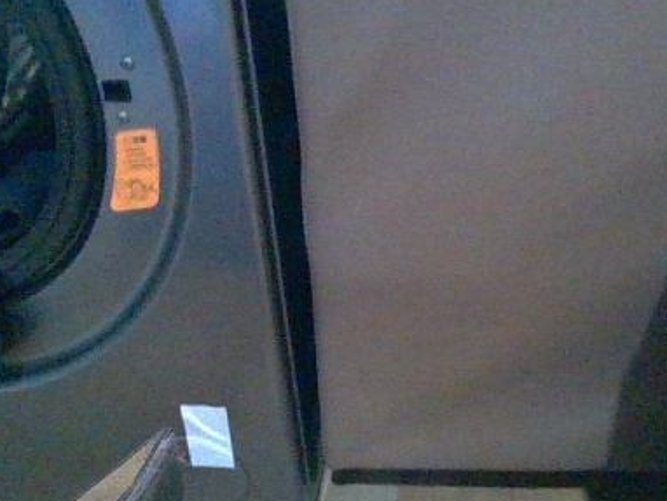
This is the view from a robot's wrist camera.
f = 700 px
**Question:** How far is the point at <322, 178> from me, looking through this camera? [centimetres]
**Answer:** 46.6 centimetres

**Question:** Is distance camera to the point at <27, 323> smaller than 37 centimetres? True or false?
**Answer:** false

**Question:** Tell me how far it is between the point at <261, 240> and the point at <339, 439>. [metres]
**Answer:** 0.198 metres

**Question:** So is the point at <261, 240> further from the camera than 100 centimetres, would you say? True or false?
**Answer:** false

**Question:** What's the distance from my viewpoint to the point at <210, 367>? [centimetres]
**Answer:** 53.9 centimetres

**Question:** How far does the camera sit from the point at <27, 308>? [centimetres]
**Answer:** 55.5 centimetres

